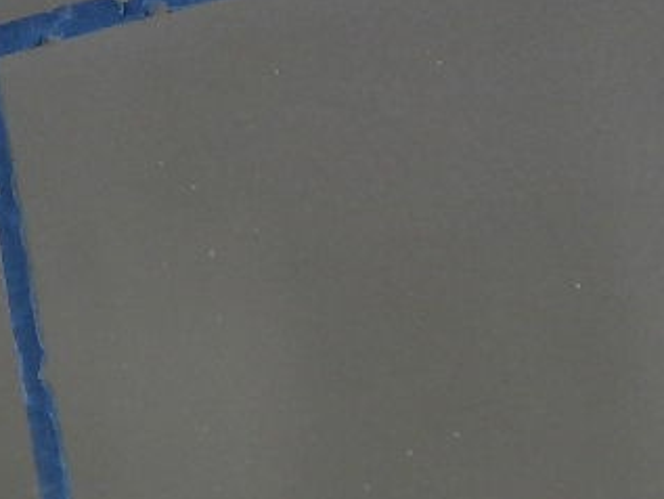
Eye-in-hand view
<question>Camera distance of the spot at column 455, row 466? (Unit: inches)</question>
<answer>10.9</answer>
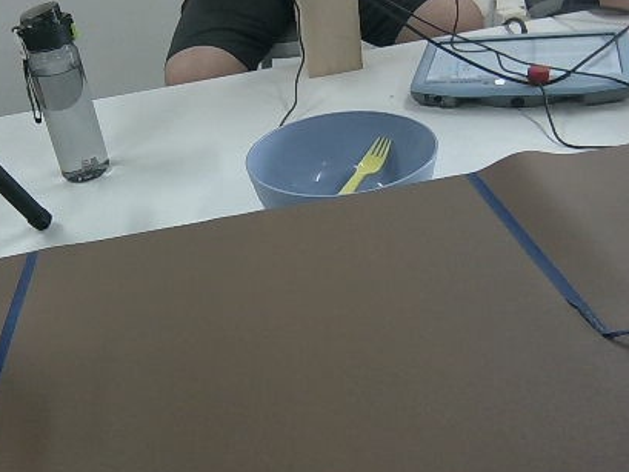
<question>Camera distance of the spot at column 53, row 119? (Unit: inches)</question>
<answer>30.3</answer>
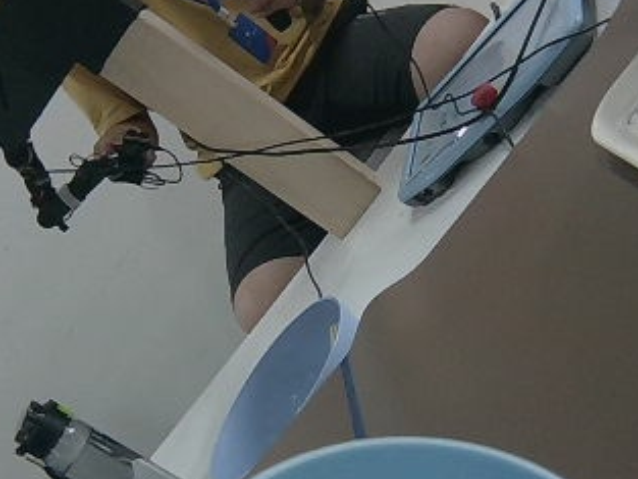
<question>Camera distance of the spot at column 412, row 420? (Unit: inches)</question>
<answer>21.1</answer>
